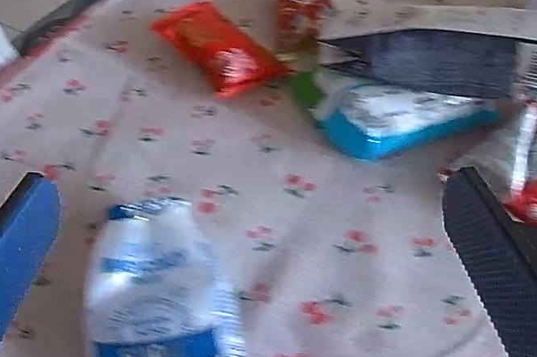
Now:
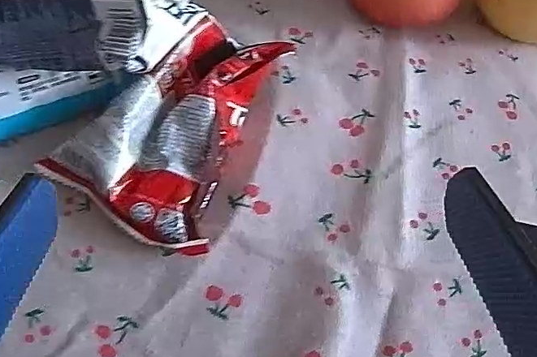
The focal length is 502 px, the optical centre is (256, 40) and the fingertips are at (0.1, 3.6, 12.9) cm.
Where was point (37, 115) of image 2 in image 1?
[427, 133]
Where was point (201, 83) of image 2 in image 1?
out of view
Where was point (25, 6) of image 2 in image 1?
[442, 39]
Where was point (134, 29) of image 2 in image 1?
out of view
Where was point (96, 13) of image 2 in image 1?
[518, 53]
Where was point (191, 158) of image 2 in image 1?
out of view
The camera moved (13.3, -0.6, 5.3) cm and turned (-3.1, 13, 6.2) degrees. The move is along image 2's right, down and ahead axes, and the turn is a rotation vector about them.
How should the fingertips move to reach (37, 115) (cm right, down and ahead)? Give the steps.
Same point in image 1: (427, 133)
Lens distortion: too large to triangulate
Depth by eye ≈ 21.0 cm
Right of the camera ≈ -9.9 cm
Down from the camera ≈ 3.4 cm
From the fingertips = (right, down, depth) - fingertips = (-9.9, 3.4, 21.0) - (0.1, 3.6, 12.9) = (-10.0, -0.2, 8.1) cm
If I closed now, would that point be between the fingertips? no
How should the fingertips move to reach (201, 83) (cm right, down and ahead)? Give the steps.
Same point in image 1: out of view, so can't triangulate
Depth by eye ≈ 20.6 cm
Right of the camera = (x - centre x) * depth / focal length = (201 - 256) * 20.6 / 502 = -2.3 cm
Down from the camera = (y - centre y) * depth / focal length = (83 - 40) * 20.6 / 502 = 1.8 cm
From the fingertips = (right, down, depth) - fingertips = (-2.3, 1.8, 20.6) - (0.1, 3.6, 12.9) = (-2.4, -1.8, 7.7) cm
If I closed now, would that point be between the fingertips? no
